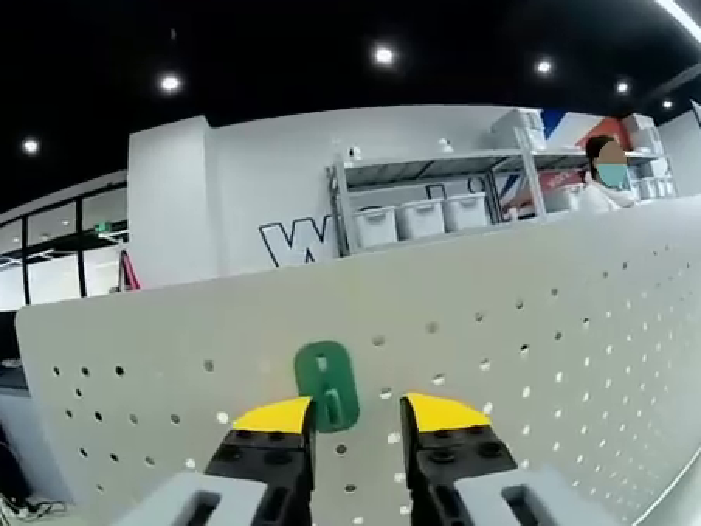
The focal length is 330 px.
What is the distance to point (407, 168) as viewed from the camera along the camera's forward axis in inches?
89.74

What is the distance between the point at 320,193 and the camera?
8.515 feet

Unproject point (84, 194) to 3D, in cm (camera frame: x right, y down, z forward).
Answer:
(-298.4, -71.2, 271.9)

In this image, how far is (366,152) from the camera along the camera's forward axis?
2678mm

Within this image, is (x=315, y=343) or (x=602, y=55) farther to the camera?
(x=602, y=55)

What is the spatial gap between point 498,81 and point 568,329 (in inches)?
139.69

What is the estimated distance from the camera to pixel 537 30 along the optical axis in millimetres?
2063

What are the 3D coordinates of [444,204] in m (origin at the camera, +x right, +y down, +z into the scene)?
(0.642, -0.398, 2.156)

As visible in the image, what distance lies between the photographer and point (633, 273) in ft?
0.554

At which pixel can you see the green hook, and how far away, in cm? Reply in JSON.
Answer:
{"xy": [326, 385], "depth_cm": 13.8}

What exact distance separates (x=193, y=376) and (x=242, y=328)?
1.38 inches

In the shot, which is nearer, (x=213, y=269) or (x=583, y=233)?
(x=583, y=233)

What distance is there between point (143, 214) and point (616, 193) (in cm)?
303.5

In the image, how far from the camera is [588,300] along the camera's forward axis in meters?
0.161

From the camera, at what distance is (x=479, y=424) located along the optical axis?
0.084 m

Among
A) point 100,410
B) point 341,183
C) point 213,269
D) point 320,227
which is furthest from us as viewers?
point 320,227

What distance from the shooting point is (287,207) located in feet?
8.371

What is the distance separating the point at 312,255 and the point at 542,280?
2.431m

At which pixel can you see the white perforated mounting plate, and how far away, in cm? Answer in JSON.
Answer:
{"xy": [577, 331], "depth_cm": 15.9}
